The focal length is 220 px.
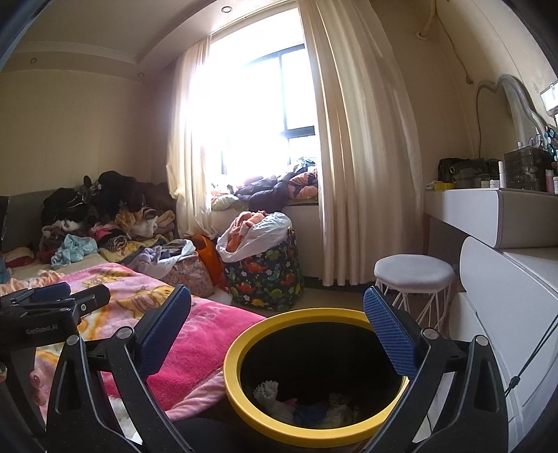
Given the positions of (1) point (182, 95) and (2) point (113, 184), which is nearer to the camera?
(2) point (113, 184)

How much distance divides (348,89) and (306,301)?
57.47 inches

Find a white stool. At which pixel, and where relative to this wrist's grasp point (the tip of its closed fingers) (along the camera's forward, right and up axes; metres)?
(413,270), offset (0.551, 0.513, -0.123)

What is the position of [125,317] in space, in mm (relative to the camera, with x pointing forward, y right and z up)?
(369, -350, -205)

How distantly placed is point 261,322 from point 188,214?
169.9cm

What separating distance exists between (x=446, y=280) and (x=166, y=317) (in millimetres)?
821

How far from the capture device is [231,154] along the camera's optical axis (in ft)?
8.591

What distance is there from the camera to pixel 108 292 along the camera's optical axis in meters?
0.138

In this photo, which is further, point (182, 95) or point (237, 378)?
point (182, 95)

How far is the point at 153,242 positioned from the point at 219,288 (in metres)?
0.730

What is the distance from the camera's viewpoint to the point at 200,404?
19.5 cm

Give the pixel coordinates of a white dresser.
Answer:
[506,289]

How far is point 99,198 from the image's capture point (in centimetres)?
134.3

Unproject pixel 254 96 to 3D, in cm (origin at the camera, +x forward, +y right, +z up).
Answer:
(236.7, -30.1, 169.2)

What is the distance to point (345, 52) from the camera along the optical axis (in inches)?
42.82

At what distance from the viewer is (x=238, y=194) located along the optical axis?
188.6 cm

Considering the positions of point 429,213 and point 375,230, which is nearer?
point 429,213

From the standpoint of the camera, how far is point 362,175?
1.215 metres

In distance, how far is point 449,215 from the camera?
672mm
